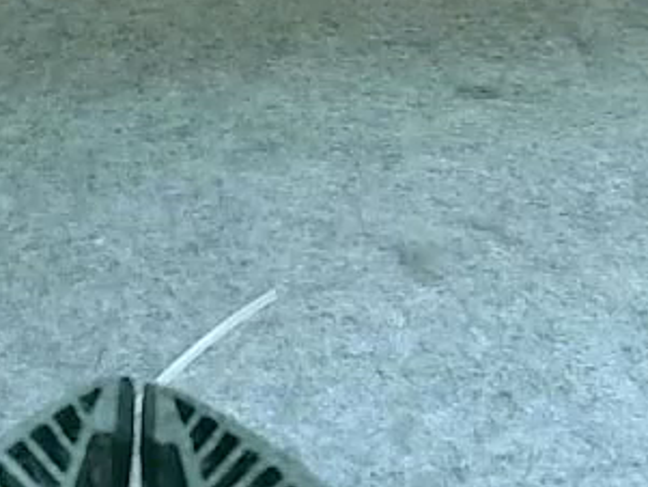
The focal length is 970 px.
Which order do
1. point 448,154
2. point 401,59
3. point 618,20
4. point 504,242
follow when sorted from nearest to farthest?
point 504,242, point 448,154, point 401,59, point 618,20

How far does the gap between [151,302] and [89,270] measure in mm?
23

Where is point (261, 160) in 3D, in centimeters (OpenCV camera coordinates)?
(-2.2, -2.9, 33.9)

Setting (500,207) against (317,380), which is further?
(500,207)

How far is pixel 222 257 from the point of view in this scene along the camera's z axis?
29.8cm

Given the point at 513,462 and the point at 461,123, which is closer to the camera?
the point at 513,462

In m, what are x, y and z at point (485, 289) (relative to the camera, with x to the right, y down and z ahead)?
(0.048, 0.014, 0.302)

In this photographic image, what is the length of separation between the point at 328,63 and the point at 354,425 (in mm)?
184

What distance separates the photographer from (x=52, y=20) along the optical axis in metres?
0.394

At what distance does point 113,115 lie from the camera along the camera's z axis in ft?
1.144

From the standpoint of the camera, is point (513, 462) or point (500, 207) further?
point (500, 207)

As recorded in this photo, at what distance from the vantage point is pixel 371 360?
0.274m

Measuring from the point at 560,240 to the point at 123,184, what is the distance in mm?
144

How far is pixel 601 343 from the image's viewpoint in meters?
0.291

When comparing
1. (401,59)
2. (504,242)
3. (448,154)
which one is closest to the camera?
(504,242)

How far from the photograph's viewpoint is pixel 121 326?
0.889ft

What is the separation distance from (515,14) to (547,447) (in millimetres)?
243

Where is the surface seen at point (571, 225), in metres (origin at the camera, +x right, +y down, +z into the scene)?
(0.081, -0.006, 0.333)

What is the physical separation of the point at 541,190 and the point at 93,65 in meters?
0.175

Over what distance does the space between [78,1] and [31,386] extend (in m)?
0.217

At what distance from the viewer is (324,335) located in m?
0.279

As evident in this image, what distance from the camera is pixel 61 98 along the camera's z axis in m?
0.353

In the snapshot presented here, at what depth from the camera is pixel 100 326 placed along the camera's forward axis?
270 millimetres
